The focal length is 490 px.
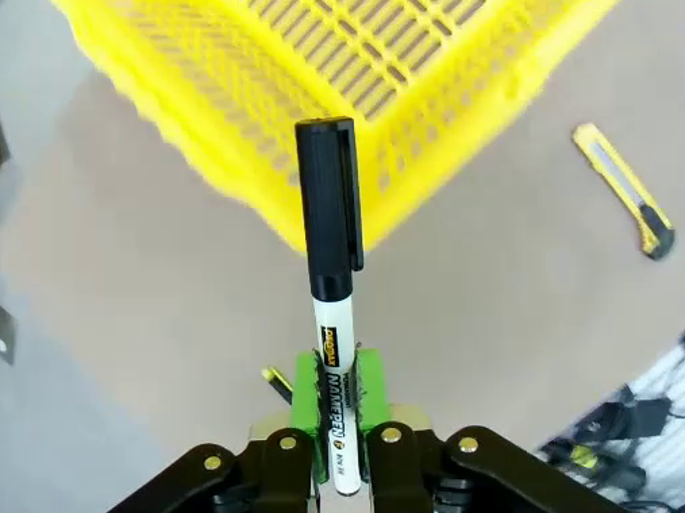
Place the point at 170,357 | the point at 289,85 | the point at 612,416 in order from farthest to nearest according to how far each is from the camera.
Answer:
the point at 612,416 > the point at 170,357 > the point at 289,85

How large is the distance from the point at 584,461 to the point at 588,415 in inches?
2.81

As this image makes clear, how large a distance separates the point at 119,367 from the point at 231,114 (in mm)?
397

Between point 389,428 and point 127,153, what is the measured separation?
1.371 ft

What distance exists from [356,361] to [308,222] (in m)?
0.044

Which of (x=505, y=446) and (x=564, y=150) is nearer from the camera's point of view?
(x=505, y=446)

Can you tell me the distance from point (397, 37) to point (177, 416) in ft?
1.534

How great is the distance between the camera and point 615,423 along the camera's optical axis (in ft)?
1.910

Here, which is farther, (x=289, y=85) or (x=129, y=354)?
(x=129, y=354)

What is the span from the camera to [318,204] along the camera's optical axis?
11.9cm

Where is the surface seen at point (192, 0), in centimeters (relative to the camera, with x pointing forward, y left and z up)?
(33.4, 11.5, 20.0)

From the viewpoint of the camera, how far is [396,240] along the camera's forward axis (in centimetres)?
42.4

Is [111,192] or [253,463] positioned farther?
[111,192]

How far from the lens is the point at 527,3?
0.282 m

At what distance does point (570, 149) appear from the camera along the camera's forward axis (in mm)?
375

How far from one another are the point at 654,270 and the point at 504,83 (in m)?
0.311

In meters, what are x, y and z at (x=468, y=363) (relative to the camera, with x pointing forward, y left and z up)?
(0.451, -0.121, -0.103)

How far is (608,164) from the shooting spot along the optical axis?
36.7 centimetres

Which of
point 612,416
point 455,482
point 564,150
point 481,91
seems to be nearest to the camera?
point 455,482

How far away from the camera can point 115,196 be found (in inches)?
17.88

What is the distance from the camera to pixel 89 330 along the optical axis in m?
0.516

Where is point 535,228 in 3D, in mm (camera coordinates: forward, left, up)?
(402, -168, 23)

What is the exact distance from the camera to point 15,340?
171.4cm
